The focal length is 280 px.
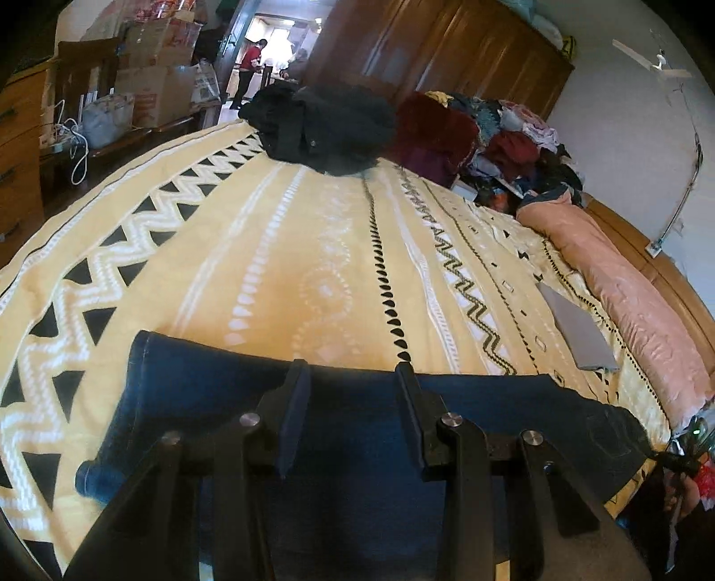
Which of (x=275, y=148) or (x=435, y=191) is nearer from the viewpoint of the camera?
(x=275, y=148)

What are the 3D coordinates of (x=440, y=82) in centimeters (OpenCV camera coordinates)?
(64.0, -166.7, 159.1)

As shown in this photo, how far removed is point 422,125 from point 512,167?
0.637 m

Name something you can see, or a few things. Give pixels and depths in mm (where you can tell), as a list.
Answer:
- pink quilt [626, 295]
- grey flat case [577, 331]: 640 mm
- yellow patterned bedspread [286, 250]: 377 mm

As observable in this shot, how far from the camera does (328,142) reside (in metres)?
0.661

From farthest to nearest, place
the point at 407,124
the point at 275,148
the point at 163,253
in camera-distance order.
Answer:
the point at 407,124, the point at 275,148, the point at 163,253

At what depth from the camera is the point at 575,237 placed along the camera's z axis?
39.12 inches

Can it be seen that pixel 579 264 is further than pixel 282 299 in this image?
Yes

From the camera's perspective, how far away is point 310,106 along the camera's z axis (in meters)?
0.610

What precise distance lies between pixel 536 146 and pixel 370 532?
2.129 metres

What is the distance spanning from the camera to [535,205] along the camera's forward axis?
1.263 m

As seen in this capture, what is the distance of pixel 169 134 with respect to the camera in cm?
106.9

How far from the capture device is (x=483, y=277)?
61.8 cm

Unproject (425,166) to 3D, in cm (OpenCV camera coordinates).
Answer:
(40.0, -77.7, 148.0)

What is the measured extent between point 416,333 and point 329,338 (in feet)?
0.428

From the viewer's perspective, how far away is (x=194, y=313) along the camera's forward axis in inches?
9.30

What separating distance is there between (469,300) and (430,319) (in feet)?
0.502

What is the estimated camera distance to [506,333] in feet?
1.571
